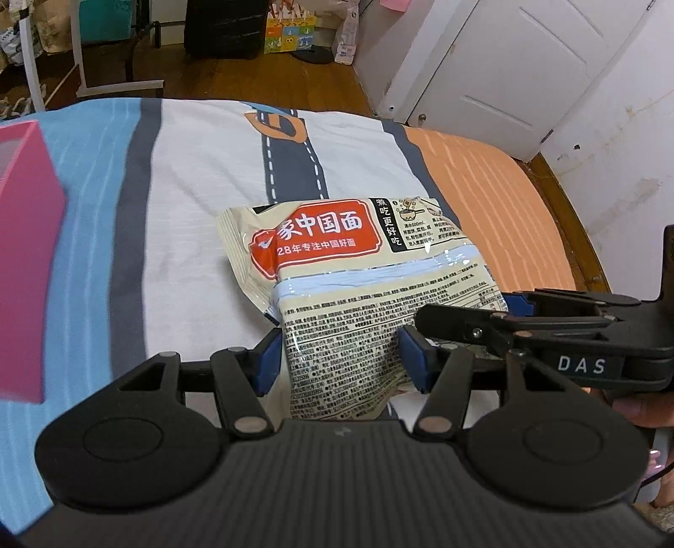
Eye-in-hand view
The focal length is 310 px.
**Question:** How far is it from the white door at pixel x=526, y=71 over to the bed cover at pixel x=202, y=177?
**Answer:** around 136.6 centimeters

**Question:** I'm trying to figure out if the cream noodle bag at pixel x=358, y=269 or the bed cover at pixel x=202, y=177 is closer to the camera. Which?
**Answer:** the cream noodle bag

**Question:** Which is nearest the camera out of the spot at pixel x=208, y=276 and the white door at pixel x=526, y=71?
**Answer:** the spot at pixel x=208, y=276

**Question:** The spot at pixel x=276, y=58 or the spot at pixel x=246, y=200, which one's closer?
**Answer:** the spot at pixel x=246, y=200

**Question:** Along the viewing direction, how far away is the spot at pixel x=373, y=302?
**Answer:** around 15.6 centimeters

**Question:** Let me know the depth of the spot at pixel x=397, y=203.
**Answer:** around 18.9 centimeters

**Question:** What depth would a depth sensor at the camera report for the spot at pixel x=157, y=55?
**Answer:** around 103.9 centimeters

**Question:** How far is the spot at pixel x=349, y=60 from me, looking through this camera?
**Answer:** around 138.8 centimeters

